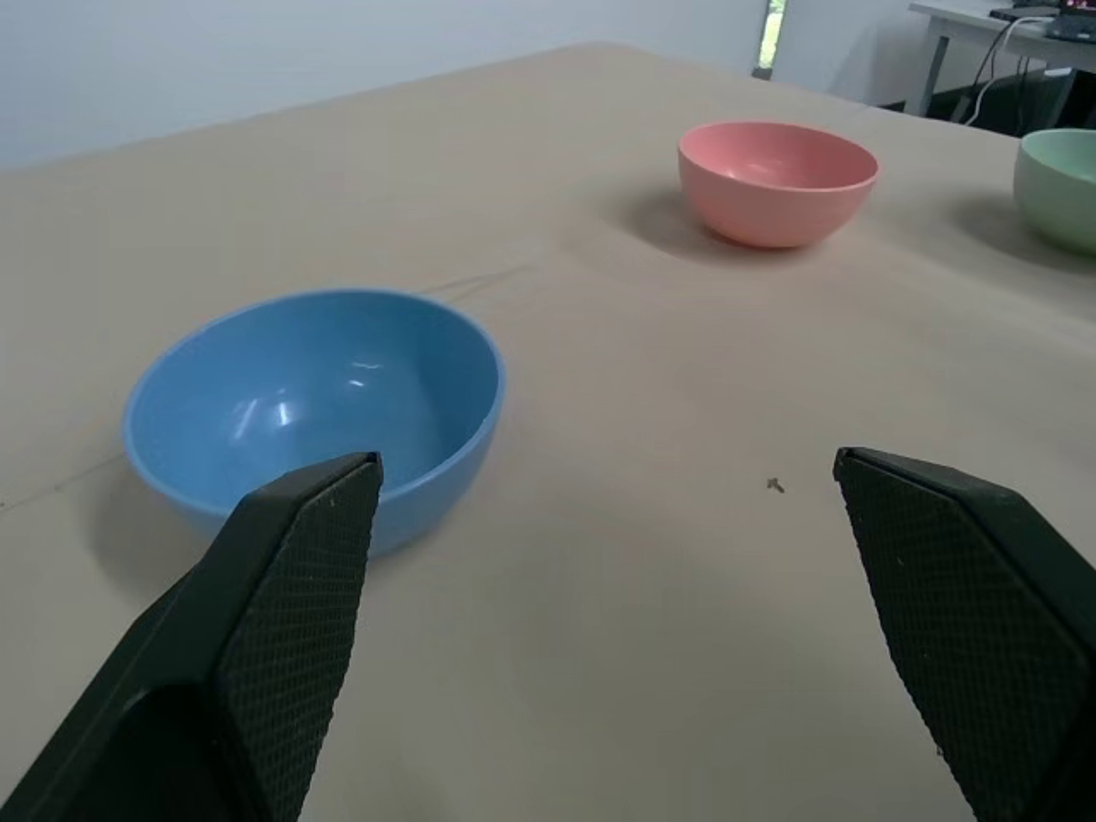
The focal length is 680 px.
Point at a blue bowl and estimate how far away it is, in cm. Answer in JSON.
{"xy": [317, 413], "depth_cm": 29.6}
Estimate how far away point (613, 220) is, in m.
0.476
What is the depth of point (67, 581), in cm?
24.2
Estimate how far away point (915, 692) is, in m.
0.084
